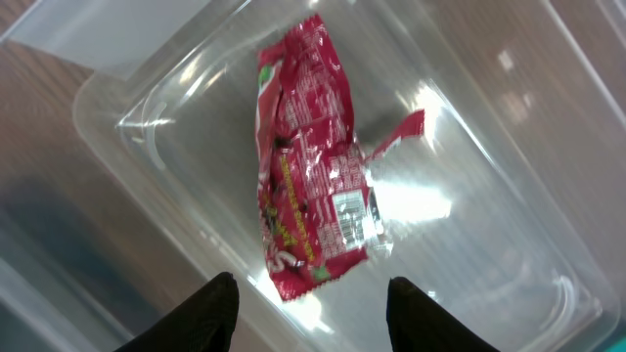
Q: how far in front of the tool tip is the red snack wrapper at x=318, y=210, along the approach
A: About 7.2 centimeters, forward only.
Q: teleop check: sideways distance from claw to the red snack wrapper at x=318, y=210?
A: Probably 0.3 centimeters to the right.
